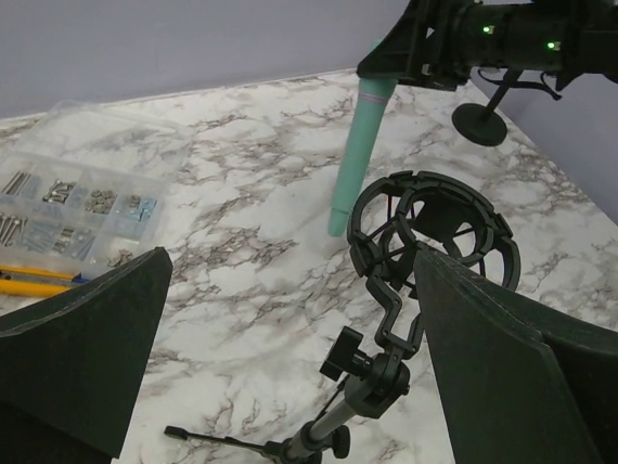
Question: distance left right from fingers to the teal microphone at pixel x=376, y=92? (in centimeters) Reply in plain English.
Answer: In the left-right direction, the teal microphone at pixel x=376, y=92 is displaced from the claw by 8.3 centimetres right.

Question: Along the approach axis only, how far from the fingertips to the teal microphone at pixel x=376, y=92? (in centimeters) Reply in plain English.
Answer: For the fingertips to be even with the teal microphone at pixel x=376, y=92, the arm must advance 35.1 centimetres.

